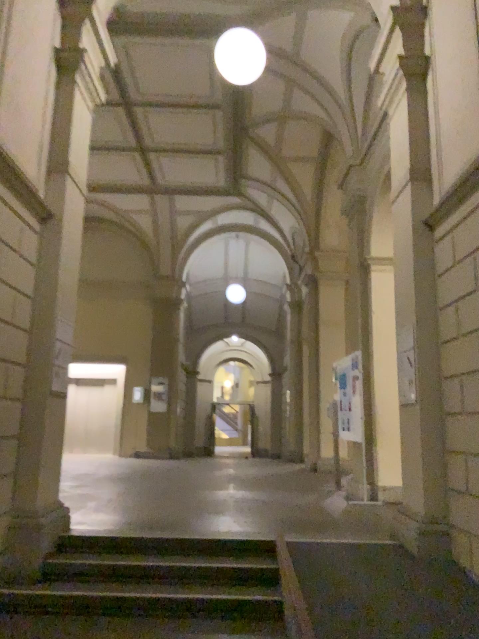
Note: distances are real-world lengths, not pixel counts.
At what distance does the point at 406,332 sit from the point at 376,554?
1.89m

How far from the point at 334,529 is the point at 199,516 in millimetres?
1250

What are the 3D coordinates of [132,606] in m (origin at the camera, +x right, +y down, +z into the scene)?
(-0.75, 2.07, 3.76)

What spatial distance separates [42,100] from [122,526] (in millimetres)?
3768

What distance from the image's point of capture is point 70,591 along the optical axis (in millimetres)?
3799

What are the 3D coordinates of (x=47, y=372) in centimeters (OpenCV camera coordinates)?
(-157, 49, 439)

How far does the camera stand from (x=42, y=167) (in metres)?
4.66

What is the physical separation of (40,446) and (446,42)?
4.56 meters

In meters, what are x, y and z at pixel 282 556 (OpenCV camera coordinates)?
(0.31, 1.76, 3.85)

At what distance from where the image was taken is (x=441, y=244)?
4.34 m

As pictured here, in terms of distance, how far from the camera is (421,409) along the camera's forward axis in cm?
443

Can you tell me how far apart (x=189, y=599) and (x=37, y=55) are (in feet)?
14.4

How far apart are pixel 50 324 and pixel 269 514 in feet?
8.54

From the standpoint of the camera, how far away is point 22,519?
159 inches

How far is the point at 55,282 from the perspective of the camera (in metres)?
4.56

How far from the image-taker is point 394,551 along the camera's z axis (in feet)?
13.1

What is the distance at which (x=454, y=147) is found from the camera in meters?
4.30

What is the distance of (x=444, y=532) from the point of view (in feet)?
13.4
